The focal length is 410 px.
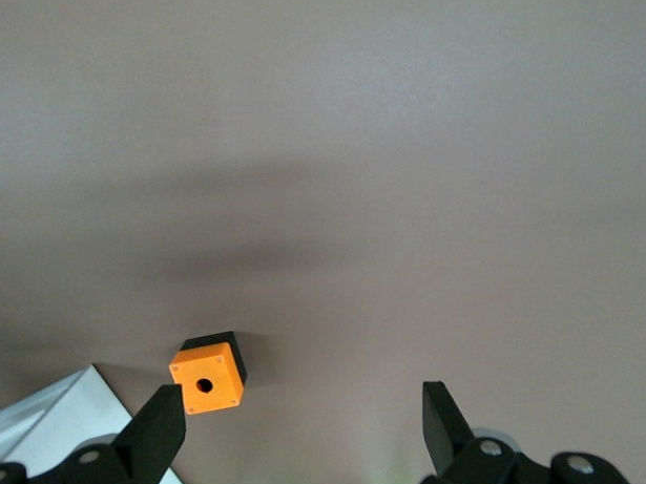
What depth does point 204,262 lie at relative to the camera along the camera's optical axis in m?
0.537

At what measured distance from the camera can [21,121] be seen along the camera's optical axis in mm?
488

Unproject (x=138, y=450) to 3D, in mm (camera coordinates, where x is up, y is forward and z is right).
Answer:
(-59, 115, -52)

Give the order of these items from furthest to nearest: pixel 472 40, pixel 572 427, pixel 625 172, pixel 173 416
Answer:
1. pixel 572 427
2. pixel 625 172
3. pixel 472 40
4. pixel 173 416

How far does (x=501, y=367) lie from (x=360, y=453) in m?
0.250

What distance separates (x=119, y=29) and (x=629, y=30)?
0.576 meters

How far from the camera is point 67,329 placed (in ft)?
1.861

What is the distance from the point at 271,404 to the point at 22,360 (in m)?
0.360

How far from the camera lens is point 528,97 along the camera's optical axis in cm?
47.1

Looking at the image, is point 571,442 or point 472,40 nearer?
point 472,40

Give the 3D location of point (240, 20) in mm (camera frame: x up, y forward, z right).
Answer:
(248, 453, -93)

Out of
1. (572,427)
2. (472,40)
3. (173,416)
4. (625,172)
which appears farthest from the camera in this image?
(572,427)

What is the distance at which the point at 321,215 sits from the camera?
516 millimetres

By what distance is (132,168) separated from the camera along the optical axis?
19.80 inches

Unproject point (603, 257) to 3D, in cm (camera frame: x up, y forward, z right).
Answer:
(-2.1, 52.6, 37.1)

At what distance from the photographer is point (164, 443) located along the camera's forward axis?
132mm

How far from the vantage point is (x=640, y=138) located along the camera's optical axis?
1.578 feet

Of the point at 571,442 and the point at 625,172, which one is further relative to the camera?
the point at 571,442

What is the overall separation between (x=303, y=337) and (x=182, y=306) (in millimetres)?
170

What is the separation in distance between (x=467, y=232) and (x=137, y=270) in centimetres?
43.7

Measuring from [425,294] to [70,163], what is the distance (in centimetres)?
48.1

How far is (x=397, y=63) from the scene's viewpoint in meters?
0.463

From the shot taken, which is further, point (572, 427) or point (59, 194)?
point (572, 427)
